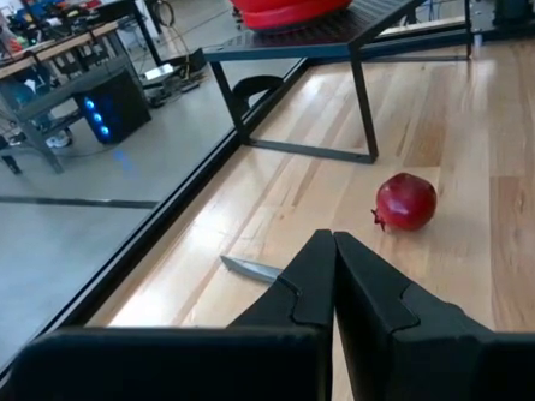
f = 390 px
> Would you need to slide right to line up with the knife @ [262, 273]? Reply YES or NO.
NO
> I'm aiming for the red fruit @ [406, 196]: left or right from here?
right
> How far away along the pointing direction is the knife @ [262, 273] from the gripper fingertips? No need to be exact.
189 millimetres
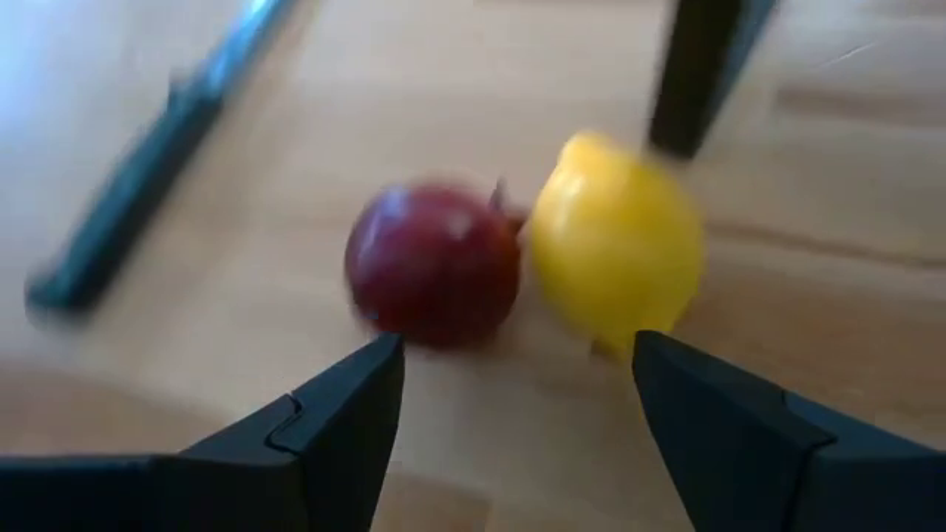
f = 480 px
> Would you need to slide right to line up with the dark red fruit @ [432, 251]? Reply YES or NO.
NO
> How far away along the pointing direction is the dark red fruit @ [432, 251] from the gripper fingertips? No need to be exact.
16 millimetres
